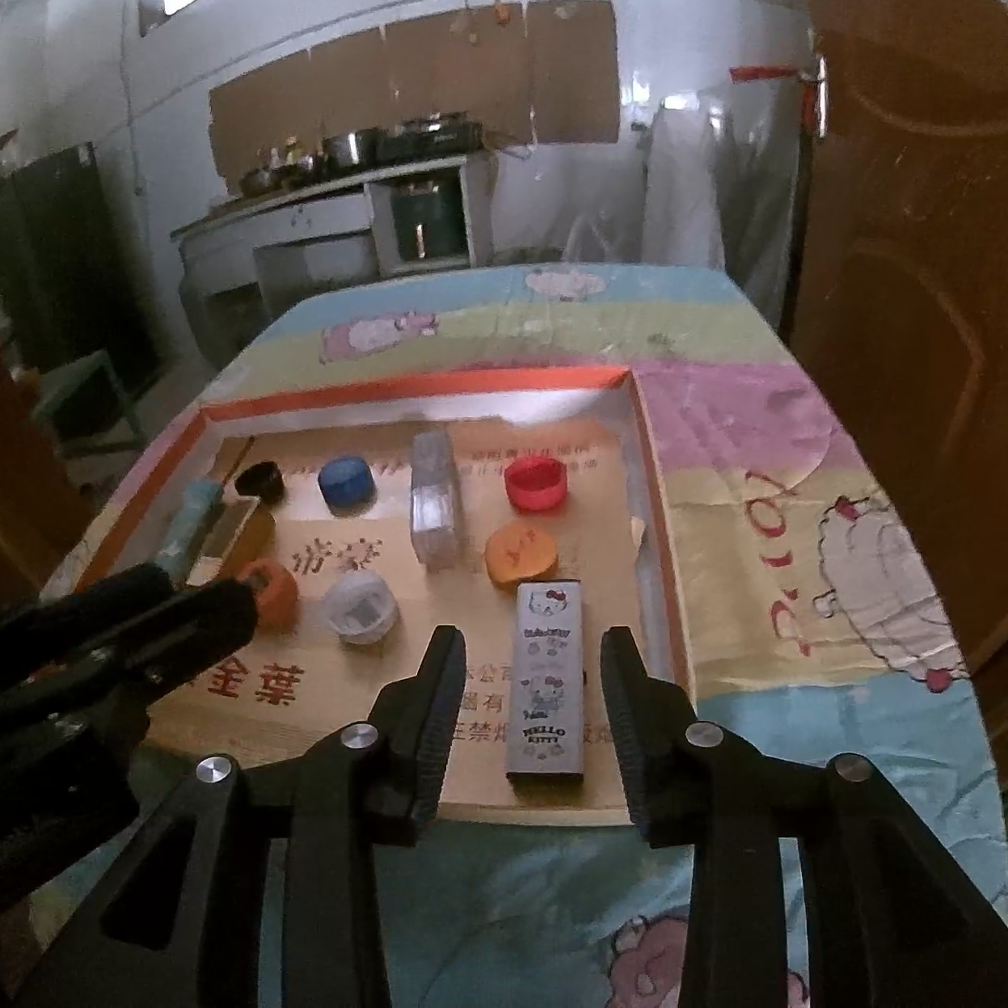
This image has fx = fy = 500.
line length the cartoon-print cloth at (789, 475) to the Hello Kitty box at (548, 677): 178 mm
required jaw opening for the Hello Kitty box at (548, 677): 25 mm
